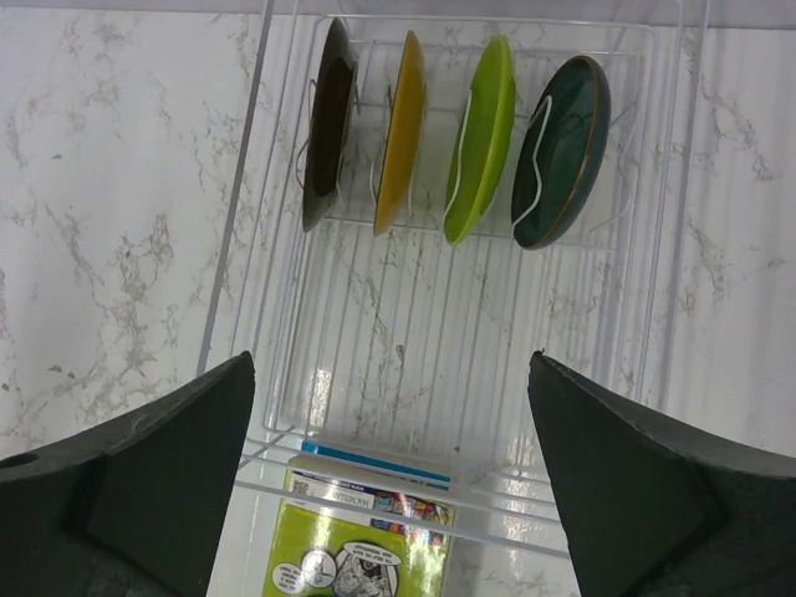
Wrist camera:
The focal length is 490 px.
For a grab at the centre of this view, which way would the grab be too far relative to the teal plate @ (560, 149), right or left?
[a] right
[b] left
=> b
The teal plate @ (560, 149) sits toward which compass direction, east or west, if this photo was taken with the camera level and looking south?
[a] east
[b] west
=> b
